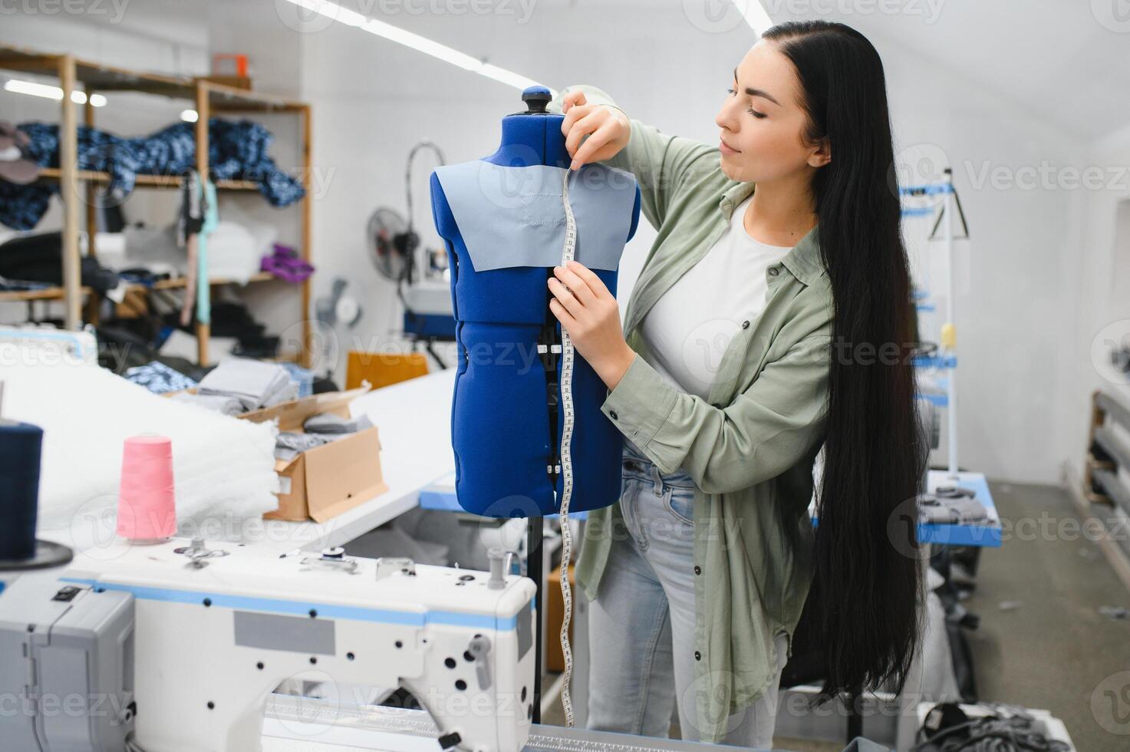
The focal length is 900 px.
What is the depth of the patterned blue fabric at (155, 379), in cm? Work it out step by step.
Edges: (123, 374), (196, 383)
Actual size ≈ 18.3 cm
Size in pixels = √((196 - 123)² + (383 - 374)²) = 74 px
Depth = focal length · actual size / size in pixels = 900 · 18.3 / 74 = 222.6 cm
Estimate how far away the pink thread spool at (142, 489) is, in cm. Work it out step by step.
Edges: (147, 435), (146, 544)
Actual size ≈ 16.6 cm
Size in pixels = √((147 - 146)² + (544 - 435)²) = 109 px
Depth = focal length · actual size / size in pixels = 900 · 16.6 / 109 = 137.1 cm
